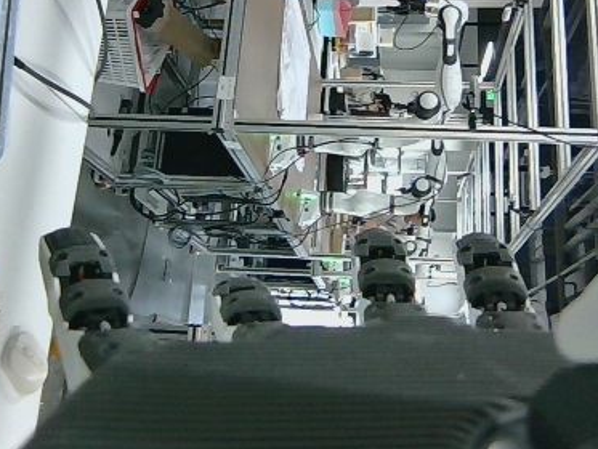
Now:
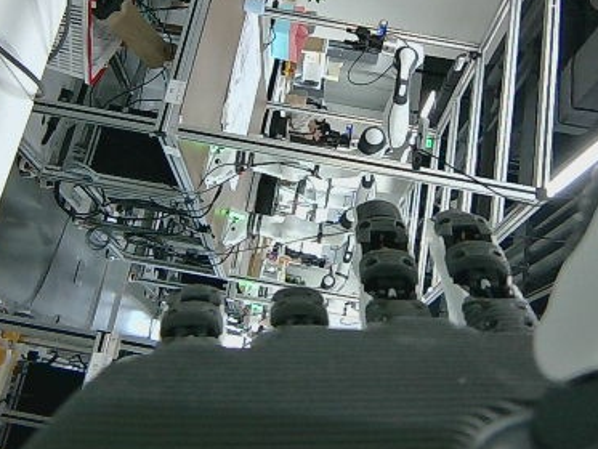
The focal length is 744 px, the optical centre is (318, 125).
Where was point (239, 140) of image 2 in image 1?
[295, 125]
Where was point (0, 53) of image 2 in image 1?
[46, 84]
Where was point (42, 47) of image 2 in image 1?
[86, 70]
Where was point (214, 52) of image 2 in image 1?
[258, 42]
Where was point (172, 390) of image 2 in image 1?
on the gripper
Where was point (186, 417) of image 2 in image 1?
on the gripper
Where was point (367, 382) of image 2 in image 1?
on the gripper
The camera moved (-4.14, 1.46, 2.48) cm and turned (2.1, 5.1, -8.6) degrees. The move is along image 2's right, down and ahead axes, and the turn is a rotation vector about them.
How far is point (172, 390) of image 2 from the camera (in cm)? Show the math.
Same point in image 1: it moves with the camera, so can't triangulate
Depth by eye ≈ 11.1 cm
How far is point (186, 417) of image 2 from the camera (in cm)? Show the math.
Same point in image 1: it moves with the camera, so can't triangulate
Depth by eye ≈ 10.6 cm
